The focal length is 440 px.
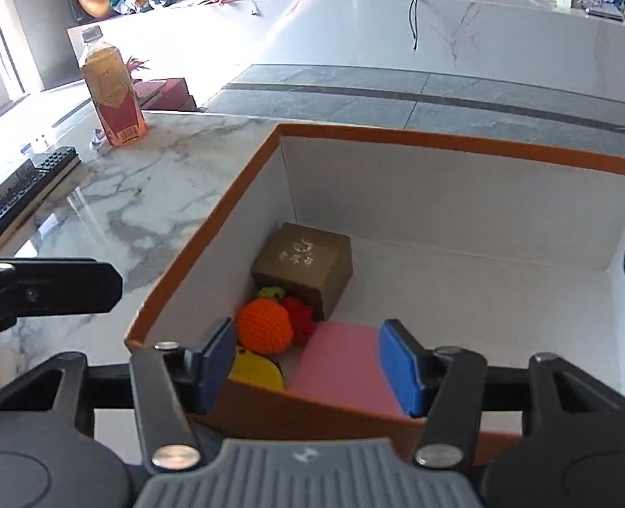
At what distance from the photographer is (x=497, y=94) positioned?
140.9 cm

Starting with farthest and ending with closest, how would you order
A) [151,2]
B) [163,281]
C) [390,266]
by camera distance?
1. [151,2]
2. [390,266]
3. [163,281]

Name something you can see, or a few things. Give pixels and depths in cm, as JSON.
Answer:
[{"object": "black remote", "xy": [45, 172], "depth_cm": 55.4}, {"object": "flat pink block", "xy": [347, 369], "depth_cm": 29.6}, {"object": "small brown carton", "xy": [303, 260], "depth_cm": 33.2}, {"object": "upright drink bottle", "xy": [112, 94], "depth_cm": 57.0}, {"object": "orange crocheted fruit", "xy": [263, 327], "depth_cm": 30.7}]

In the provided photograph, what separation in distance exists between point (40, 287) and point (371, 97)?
4.941ft

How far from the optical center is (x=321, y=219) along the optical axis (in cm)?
39.6

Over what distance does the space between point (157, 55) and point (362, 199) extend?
2.096 m

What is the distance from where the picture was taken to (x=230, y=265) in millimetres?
308

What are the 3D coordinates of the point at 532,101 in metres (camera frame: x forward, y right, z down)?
(1.344, 0.762, -0.511)

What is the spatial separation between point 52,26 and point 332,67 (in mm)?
1782

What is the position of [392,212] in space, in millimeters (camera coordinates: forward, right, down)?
(361, 66, -34)

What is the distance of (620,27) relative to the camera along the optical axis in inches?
44.31

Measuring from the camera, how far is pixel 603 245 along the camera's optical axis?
30.7cm

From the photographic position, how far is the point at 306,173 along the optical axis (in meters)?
0.366

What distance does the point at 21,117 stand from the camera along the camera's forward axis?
1924 mm

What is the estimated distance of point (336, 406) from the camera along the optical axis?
176 mm

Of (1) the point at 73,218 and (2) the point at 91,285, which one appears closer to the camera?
(2) the point at 91,285

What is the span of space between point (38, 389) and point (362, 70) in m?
1.793
